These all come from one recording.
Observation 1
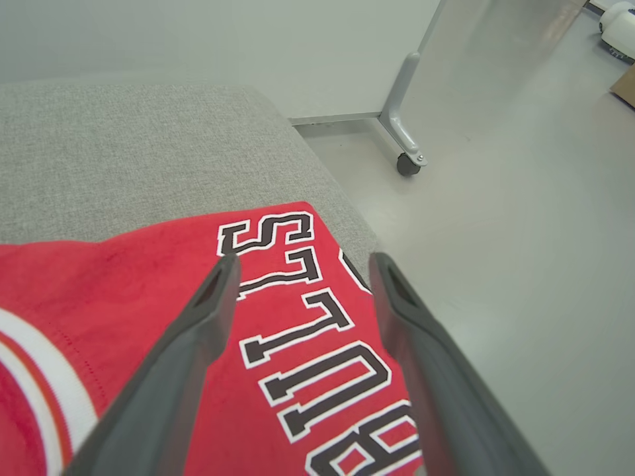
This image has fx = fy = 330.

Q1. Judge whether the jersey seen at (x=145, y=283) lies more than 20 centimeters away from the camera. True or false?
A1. False

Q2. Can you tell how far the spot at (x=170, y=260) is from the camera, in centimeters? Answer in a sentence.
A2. From the viewpoint of this photo, the spot at (x=170, y=260) is 16.8 centimeters away.

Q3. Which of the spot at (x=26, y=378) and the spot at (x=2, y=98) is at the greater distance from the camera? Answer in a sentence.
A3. For the spot at (x=26, y=378) versus the spot at (x=2, y=98), the deeper object is the spot at (x=2, y=98).

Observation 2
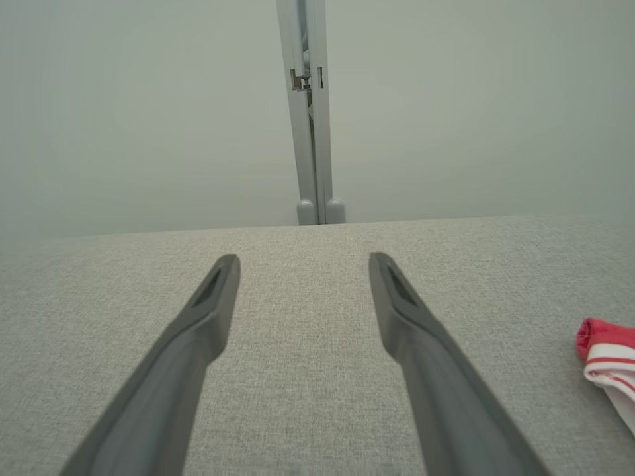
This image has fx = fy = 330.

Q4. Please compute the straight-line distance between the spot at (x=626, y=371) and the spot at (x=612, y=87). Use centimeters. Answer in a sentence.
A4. The actual distance between the spot at (x=626, y=371) and the spot at (x=612, y=87) is close to 61.2 centimeters.

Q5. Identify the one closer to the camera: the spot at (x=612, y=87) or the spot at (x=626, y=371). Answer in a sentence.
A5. The nearer to the camera, of the spot at (x=612, y=87) and the spot at (x=626, y=371), is the spot at (x=626, y=371).

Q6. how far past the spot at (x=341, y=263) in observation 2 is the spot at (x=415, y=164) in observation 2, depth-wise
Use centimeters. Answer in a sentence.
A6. The camera's distance to the spot at (x=415, y=164) in observation 2 is greater than its distance to the spot at (x=341, y=263) in observation 2 by 35.8 centimeters.

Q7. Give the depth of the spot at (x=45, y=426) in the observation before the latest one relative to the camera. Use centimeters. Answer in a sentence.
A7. The distance between the lens and the spot at (x=45, y=426) in the observation before the latest one is 10.9 centimeters.

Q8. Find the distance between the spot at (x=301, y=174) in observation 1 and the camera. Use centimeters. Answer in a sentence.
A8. The estimated depth of the spot at (x=301, y=174) in observation 1 from the camera is 27.5 centimeters.

